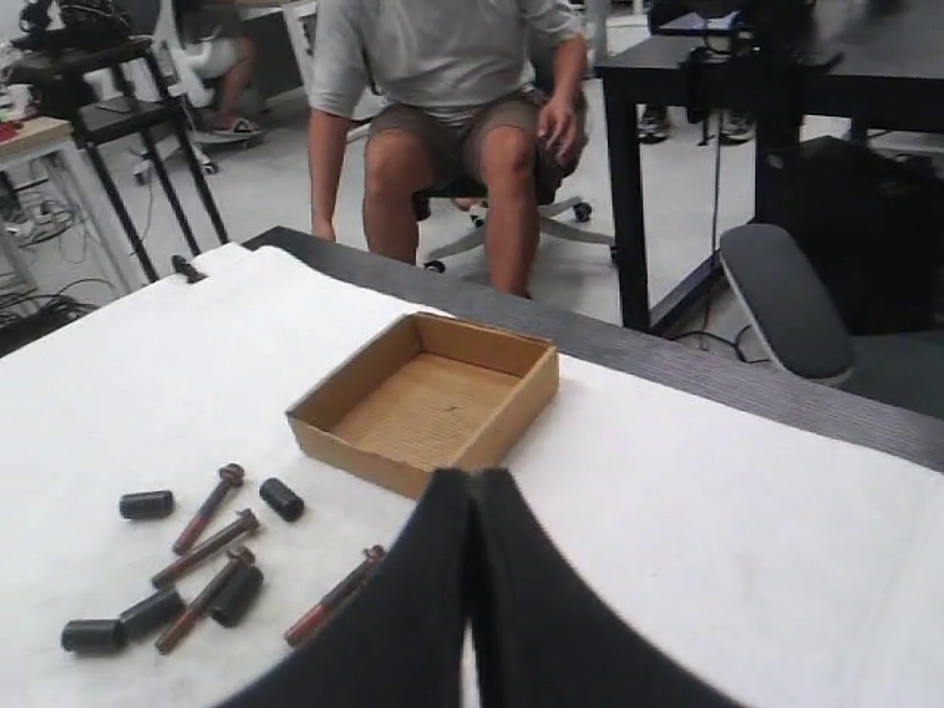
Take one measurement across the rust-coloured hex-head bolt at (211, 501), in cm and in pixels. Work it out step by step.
Actual span ≈ 7.4 cm
Opposite edges: (173, 549), (239, 466)
Span in pixels = sqrt((239 - 173)^2 + (549 - 466)^2) = 106 px
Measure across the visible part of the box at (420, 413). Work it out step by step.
Actual span ≈ 17.0 cm
Opposite edges: (351, 471), (516, 334)
Span in pixels = sqrt((516 - 351)^2 + (471 - 334)^2) = 214 px
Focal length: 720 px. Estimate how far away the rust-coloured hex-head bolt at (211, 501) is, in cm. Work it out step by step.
Distance = focal length * actual span / span in pixels = 720 * 7.4 / 106 = 50.3 cm
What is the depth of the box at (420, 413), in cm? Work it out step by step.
Distance = focal length * actual span / span in pixels = 720 * 17.0 / 214 = 57.2 cm
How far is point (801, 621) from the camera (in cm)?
39.3
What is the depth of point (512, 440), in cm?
54.1
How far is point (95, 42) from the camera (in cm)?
198.8
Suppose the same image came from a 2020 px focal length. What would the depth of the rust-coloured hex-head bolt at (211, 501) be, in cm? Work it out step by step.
Distance = focal length * actual span / span in pixels = 2020 * 7.4 / 106 = 141.0 cm
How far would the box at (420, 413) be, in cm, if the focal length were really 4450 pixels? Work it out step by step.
Distance = focal length * actual span / span in pixels = 4450 * 17.0 / 214 = 353.5 cm
